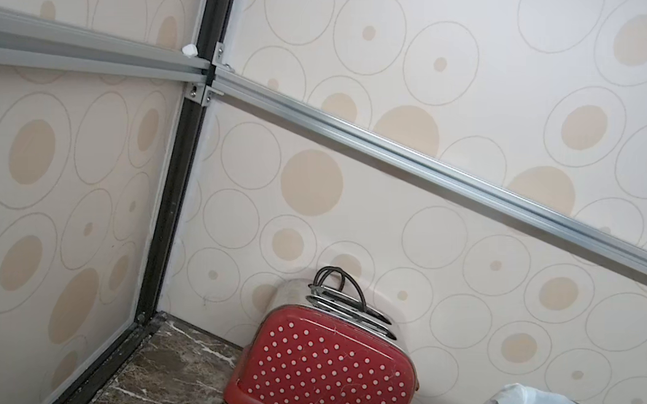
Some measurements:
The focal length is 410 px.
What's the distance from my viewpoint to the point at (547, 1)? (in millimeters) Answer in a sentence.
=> The point at (547, 1) is at a depth of 628 millimeters.
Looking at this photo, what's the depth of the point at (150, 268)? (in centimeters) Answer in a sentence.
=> Looking through the camera, the point at (150, 268) is about 73.2 centimeters away.
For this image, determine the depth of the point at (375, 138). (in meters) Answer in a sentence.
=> Seen from the camera, the point at (375, 138) lies at a depth of 0.659 meters.
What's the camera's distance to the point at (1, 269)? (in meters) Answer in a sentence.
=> The point at (1, 269) sits 0.363 meters from the camera.
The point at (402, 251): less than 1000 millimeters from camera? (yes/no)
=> Yes
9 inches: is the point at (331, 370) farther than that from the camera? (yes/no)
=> Yes
